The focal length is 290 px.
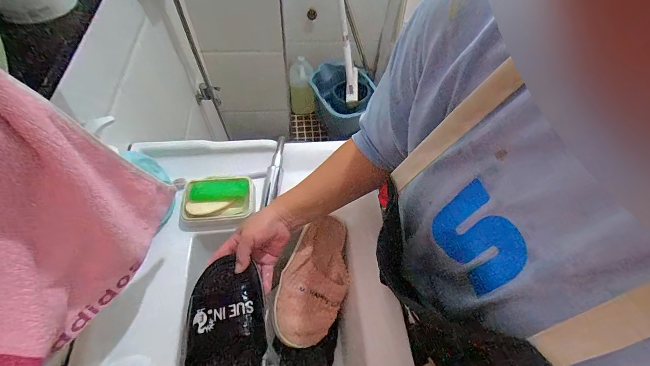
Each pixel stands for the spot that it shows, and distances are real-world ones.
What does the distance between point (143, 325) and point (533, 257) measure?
0.525 meters

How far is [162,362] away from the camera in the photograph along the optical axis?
43.8 cm

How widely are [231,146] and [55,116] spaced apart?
340mm

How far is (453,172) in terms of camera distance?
243mm

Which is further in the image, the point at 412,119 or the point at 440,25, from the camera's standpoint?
the point at 412,119

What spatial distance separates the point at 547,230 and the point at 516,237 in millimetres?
21

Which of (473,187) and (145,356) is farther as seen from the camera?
(145,356)

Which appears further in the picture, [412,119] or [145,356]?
[145,356]

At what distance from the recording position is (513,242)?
21.7 centimetres

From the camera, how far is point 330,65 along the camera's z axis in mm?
1534

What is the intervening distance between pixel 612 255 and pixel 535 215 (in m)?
0.044

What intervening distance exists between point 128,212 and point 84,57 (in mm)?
711

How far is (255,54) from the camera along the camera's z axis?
1225 mm

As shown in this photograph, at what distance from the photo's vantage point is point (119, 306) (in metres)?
0.446

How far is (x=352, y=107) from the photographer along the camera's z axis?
1.373 m

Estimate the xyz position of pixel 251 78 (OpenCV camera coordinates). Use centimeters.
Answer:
(-34.5, -48.9, 137.4)

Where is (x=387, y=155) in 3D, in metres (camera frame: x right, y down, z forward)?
(0.086, -0.038, 0.410)

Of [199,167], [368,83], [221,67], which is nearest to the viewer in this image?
[199,167]

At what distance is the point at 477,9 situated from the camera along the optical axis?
0.687 feet

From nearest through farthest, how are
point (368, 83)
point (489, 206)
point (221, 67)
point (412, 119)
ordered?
point (489, 206) → point (412, 119) → point (221, 67) → point (368, 83)

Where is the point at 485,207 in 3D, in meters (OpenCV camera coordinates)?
(0.126, 0.019, 0.230)

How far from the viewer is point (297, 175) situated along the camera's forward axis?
0.578 meters

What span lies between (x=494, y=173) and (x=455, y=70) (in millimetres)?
84
